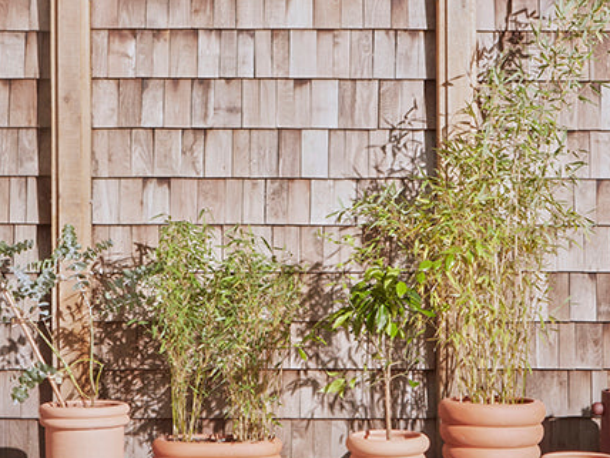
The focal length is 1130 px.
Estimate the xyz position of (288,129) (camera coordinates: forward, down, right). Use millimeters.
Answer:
(4699, -414, -69)

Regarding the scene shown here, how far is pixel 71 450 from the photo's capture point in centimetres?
408

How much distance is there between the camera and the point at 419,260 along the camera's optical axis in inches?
180

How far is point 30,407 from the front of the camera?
466 centimetres

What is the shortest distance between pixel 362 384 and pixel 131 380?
37.9 inches

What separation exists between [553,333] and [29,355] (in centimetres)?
219

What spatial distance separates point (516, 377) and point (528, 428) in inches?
19.8

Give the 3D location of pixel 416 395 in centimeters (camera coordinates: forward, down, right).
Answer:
(471, 69, 46)

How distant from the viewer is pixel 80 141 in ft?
15.0

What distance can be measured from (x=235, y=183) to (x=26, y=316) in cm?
101

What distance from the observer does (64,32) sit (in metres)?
4.58

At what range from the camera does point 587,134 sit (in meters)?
4.74

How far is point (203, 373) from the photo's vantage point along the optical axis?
4.44 m

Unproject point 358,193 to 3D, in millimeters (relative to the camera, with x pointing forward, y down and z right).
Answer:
(4698, -147, 221)

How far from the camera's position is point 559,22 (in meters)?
4.68

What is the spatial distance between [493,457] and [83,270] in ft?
5.87

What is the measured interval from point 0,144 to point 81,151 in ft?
1.21

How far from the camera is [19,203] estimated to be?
15.3 feet
